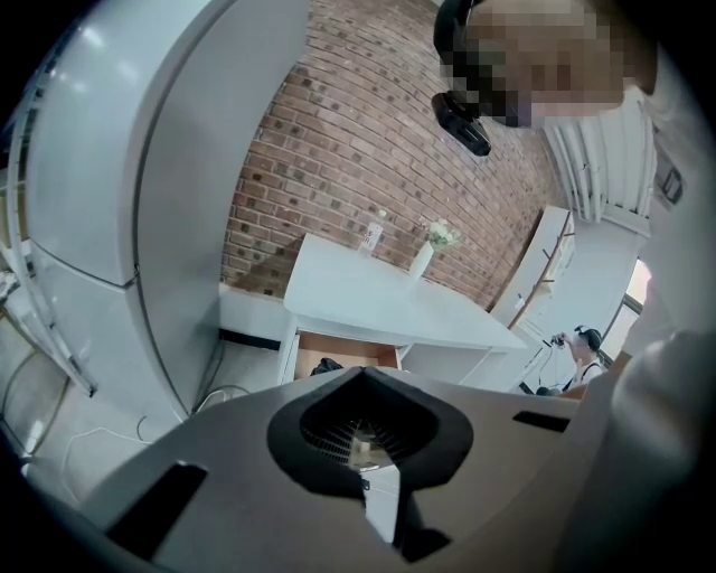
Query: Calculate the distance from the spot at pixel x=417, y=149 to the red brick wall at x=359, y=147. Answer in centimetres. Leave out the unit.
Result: 29.6
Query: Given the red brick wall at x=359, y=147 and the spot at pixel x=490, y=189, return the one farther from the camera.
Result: spot at pixel x=490, y=189
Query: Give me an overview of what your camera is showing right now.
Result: The view is a wide, tilted fisheye shot of an indoor room, with a tall pale appliance-like cabinet on the left and a white unit with an open drawer in the middle. A bottle and a vase of flowers stand on the white unit, in front of a brick wall. Part of a person with a blurred face is at the top right, another person in a dark cap is further back on the right, and a dark gripper part fills the bottom.
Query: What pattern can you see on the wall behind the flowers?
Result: It has rows of reddish-brown bricks separated by lighter mortar lines, with some darker bricks scattered among them.
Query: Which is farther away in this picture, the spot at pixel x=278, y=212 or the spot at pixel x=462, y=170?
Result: spot at pixel x=462, y=170
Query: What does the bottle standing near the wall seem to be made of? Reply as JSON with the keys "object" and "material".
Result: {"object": "bottle", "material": "clear plastic"}
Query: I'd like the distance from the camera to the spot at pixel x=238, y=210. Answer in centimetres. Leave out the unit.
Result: 60.6
